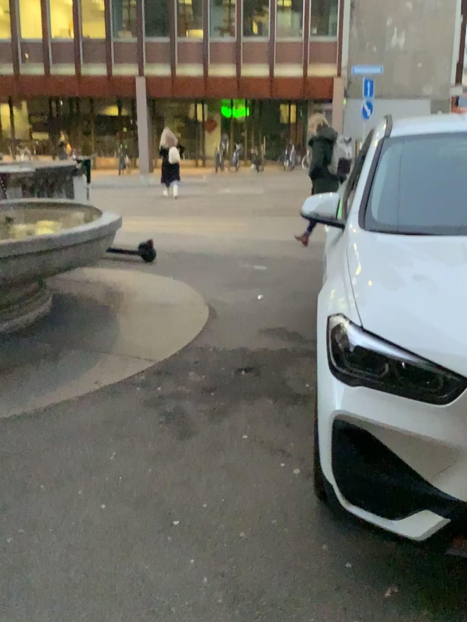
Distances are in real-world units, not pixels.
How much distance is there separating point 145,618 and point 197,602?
0.56ft

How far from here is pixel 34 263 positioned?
4579 mm

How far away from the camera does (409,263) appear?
2602 millimetres

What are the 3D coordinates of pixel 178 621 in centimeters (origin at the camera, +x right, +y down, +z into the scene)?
(-17, 95, 213)

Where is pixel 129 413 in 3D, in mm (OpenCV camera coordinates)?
(-549, 541, 3689)

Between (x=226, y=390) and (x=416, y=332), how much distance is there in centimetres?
197

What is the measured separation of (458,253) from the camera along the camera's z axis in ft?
8.68

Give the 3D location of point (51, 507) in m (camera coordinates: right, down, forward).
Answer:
(-0.72, 0.78, 2.77)

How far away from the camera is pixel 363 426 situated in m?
2.18

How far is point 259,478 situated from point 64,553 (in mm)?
893

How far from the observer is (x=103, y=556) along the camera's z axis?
2457 mm

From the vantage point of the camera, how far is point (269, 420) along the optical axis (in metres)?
3.59

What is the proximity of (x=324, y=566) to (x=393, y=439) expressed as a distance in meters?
0.58

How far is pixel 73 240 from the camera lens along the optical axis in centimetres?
482

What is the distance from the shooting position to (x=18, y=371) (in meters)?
4.27

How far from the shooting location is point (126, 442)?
3.35 m

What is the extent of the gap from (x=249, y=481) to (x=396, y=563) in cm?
78
